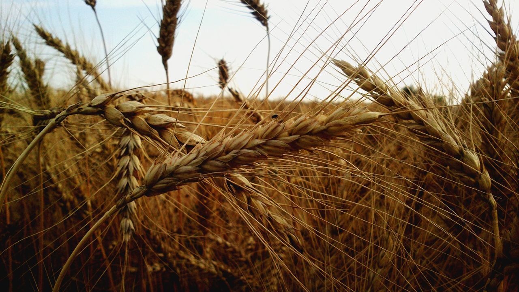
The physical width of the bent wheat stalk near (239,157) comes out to 12 mm.
